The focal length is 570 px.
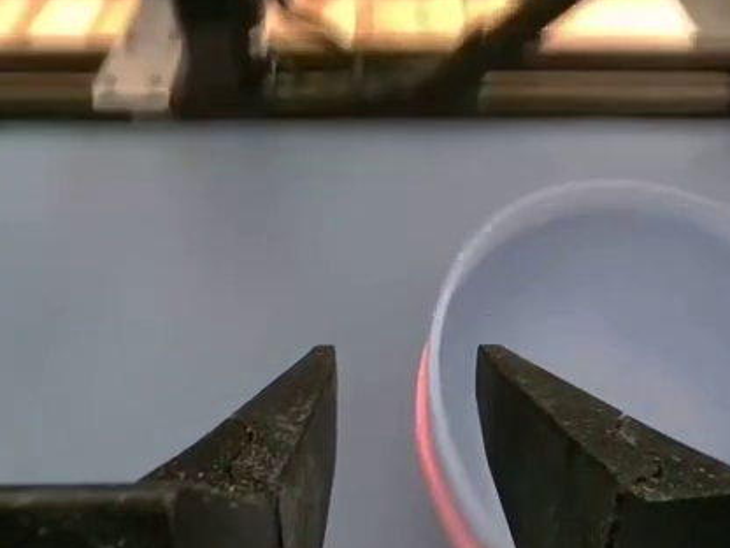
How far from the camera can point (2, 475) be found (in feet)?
0.797

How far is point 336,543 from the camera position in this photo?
0.229 metres

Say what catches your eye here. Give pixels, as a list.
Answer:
- pale blue bowl (667, 373)

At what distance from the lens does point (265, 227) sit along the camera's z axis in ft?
1.098

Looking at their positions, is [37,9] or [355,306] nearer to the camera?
[355,306]

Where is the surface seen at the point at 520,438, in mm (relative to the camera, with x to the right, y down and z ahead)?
(23, 25, 85)

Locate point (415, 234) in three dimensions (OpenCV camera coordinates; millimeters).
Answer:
(29, -23, 333)

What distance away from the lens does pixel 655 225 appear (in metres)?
0.225

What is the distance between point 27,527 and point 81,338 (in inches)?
11.02

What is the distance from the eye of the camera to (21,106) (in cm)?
38.8

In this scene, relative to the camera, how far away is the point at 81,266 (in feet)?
1.037

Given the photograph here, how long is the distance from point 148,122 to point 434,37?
0.212 metres

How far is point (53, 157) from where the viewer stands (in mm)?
373

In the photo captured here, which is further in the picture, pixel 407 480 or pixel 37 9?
pixel 37 9

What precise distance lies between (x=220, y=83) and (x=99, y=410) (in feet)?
0.772

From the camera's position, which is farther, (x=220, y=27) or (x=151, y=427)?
(x=220, y=27)

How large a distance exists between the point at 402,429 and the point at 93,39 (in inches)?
15.34

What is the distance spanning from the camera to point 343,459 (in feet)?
0.823
